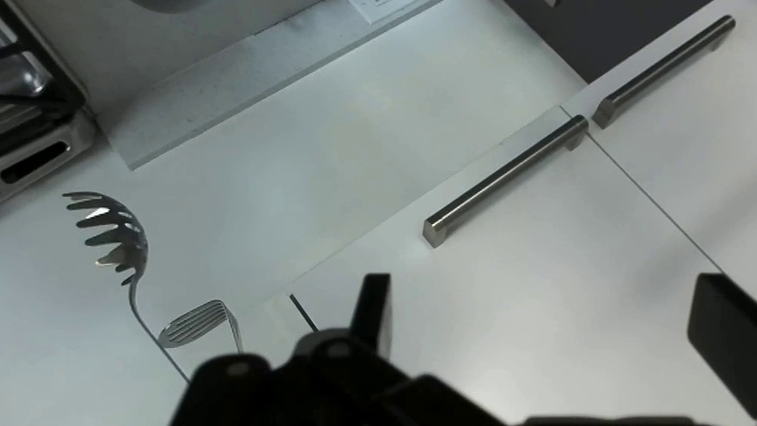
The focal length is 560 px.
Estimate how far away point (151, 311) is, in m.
0.81
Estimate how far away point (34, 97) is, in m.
0.76
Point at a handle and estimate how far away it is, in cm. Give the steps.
Pixel: (566, 135)
Opposite edges: (424, 238), (587, 121)
Size in the image = sqrt((587 - 424)^2 + (238 - 121)^2) = 201 px
True size: about 20.3 cm
Distance = focal length * true size / size in the image = 560 * 20.3 / 201 = 56.6 cm
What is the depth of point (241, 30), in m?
0.94
